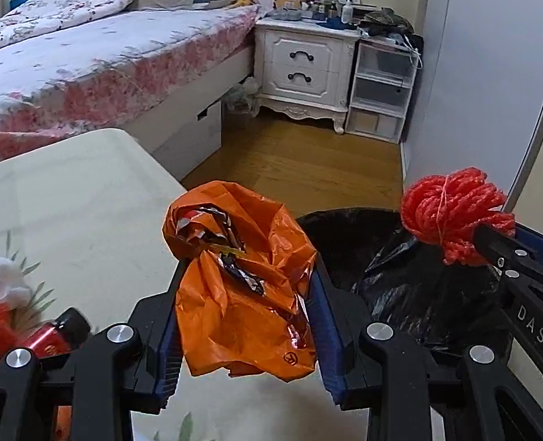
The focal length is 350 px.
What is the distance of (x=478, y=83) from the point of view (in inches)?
26.41

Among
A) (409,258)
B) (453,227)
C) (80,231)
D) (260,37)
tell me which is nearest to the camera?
(453,227)

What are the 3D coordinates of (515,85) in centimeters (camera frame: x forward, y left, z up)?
(46.8, -43.3, 21.9)

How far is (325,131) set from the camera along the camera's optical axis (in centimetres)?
184.1

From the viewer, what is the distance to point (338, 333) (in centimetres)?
8.2

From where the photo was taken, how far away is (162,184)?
311 mm

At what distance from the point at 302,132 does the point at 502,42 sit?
1326 mm

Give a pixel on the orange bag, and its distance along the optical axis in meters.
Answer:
[244,287], 0.101 meters

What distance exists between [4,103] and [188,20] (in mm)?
997

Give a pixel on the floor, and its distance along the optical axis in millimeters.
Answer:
(301,156), 1620 millimeters

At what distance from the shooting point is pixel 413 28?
1.71m

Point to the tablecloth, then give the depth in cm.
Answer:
(15, 208), 26.4 cm

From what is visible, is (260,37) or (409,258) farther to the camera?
(260,37)

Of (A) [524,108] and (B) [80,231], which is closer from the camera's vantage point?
(B) [80,231]

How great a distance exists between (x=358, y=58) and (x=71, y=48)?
1.34 metres

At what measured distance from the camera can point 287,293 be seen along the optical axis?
106 millimetres

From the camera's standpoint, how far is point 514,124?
466 millimetres

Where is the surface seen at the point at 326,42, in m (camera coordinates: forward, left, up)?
(1.548, -0.285, 0.867)

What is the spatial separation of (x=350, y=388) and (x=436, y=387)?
0.02 metres

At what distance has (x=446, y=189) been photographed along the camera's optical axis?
0.640 feet
